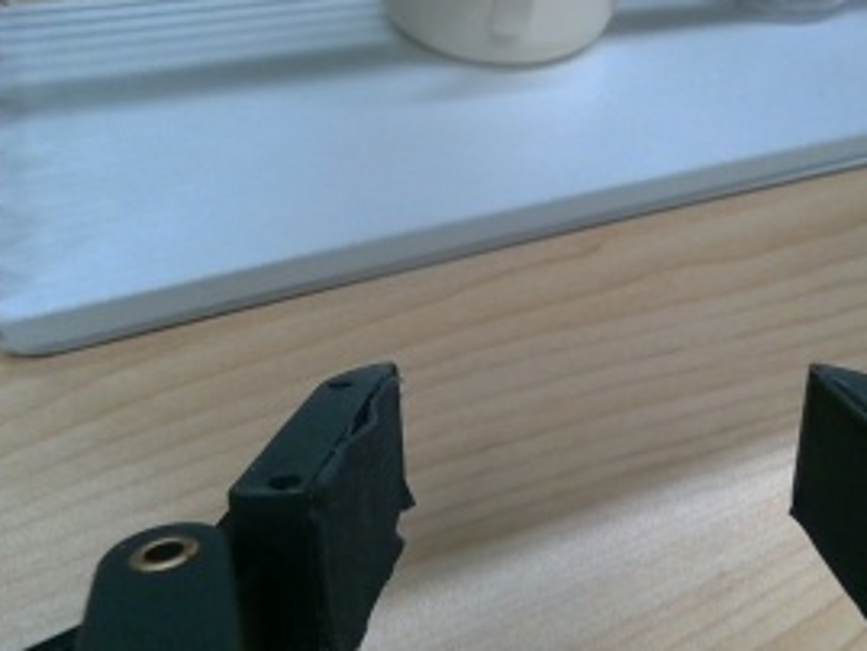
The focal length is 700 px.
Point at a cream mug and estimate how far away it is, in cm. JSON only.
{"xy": [504, 27], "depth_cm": 22.1}
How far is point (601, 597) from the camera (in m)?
0.144
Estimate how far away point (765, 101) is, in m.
0.239
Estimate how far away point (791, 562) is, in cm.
15.3
